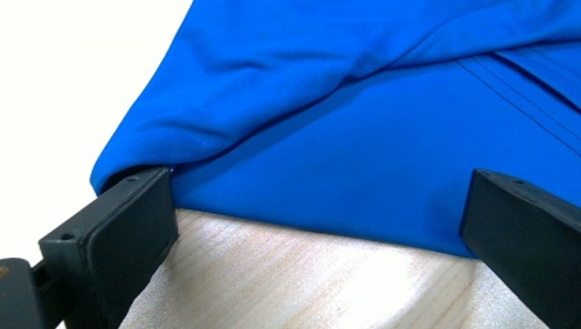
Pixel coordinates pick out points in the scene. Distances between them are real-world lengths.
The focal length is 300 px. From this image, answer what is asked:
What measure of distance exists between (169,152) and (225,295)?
46 mm

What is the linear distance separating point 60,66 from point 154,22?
0.045 meters

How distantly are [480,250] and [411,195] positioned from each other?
0.89 inches

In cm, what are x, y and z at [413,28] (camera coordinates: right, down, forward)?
(5.1, -5.7, 12.4)

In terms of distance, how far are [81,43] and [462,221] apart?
0.554ft

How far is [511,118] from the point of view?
0.341 ft

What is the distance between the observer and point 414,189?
92mm

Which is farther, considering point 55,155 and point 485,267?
point 55,155

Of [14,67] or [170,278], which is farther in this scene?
[14,67]

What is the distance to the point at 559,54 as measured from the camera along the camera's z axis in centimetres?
11.9

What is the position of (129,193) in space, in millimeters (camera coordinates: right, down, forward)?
(-37, 7, 68)

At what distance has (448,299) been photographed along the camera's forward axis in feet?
0.289

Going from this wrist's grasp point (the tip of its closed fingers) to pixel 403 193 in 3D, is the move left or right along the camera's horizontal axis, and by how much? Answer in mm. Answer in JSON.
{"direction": "right", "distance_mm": 25}

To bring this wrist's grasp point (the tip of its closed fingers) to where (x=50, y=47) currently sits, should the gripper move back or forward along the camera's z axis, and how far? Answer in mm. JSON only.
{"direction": "forward", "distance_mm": 20}

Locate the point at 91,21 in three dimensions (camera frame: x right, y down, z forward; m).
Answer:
(-0.095, -0.069, 0.141)

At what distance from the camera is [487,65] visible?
119mm

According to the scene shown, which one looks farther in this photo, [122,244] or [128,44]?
[128,44]

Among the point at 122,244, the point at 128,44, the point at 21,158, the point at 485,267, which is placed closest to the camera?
the point at 122,244

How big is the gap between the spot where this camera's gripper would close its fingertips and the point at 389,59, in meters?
0.057

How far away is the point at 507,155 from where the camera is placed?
0.096 metres

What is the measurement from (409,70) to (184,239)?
0.104 m

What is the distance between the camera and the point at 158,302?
88mm

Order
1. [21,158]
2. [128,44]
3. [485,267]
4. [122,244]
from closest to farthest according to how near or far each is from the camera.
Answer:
[122,244], [485,267], [21,158], [128,44]

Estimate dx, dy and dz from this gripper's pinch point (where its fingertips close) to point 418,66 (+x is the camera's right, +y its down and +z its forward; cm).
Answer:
(4.2, -4.7, 0.5)

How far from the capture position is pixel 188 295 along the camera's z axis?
89 millimetres

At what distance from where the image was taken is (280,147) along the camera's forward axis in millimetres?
96

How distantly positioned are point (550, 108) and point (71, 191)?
0.172 m
